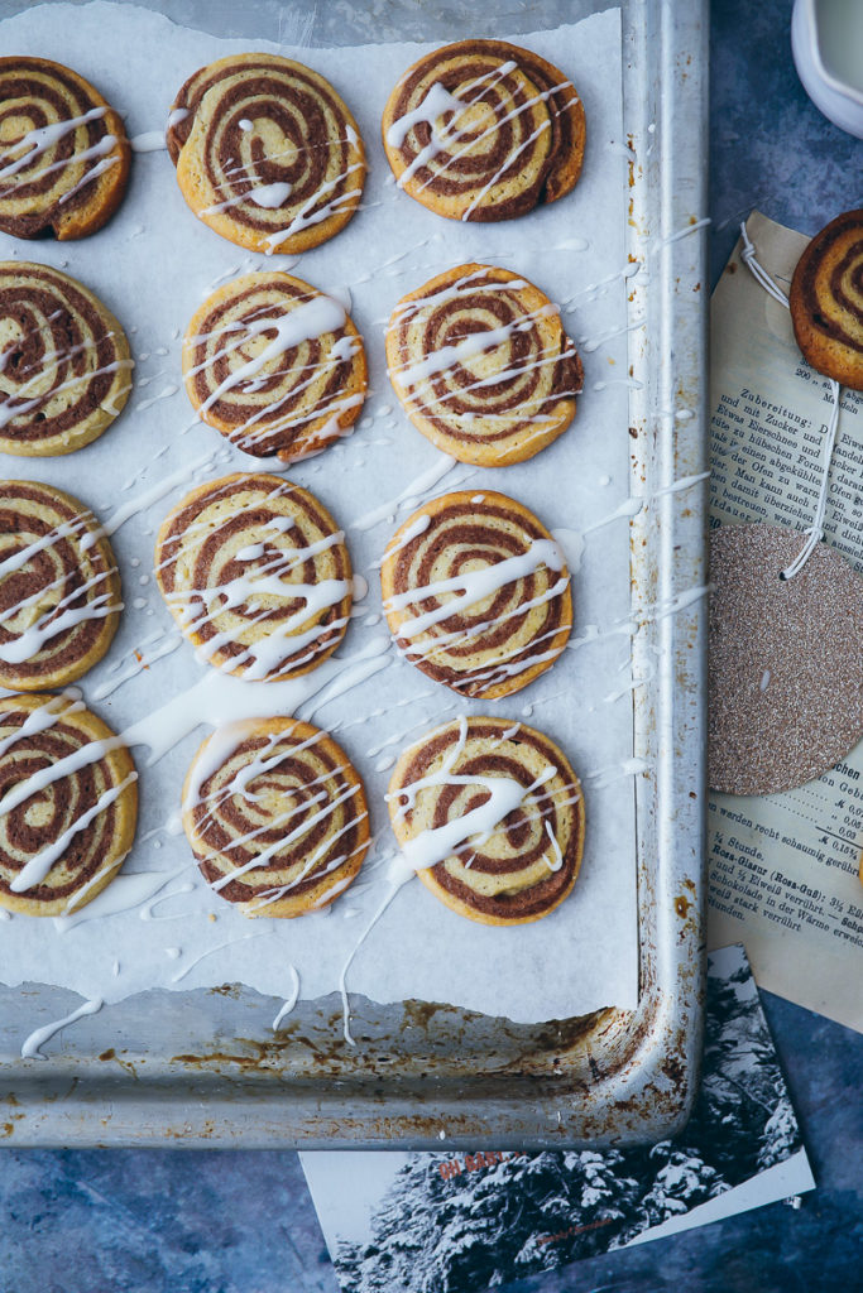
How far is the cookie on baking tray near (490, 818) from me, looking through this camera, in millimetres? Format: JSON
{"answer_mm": 344}
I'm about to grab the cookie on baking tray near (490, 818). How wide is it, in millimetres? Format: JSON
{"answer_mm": 63}
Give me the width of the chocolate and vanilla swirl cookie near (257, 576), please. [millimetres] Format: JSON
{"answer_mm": 64}
